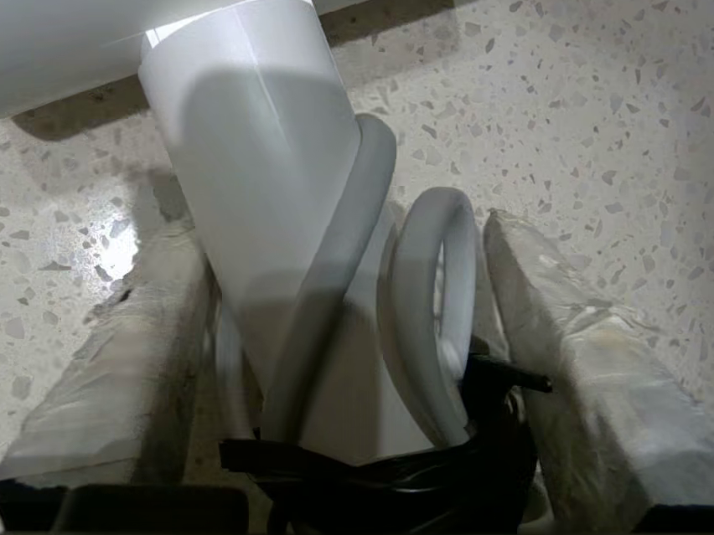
Prompt: Does the camera see the point at (566, 113) at a greater distance than the point at (240, 43)? Reply YES or NO.
Response: YES.

Prompt: Quick check: how far is the white hair dryer at (251, 167) from the point at (70, 69)? A rough figure will do.
Response: Just about 3 centimetres.

Prompt: How far into the scene is the white hair dryer at (251, 167), counting from the camera? A rough figure will do.
Response: It's about 8 centimetres away.

